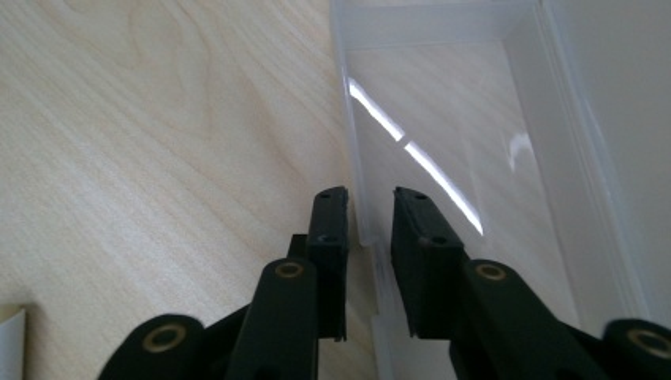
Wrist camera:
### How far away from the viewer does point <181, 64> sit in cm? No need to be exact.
13

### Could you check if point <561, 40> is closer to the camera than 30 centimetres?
Yes

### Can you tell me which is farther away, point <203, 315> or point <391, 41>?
point <391, 41>

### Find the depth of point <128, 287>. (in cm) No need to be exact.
11

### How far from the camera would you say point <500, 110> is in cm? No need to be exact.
13

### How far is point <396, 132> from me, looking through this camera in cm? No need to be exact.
13

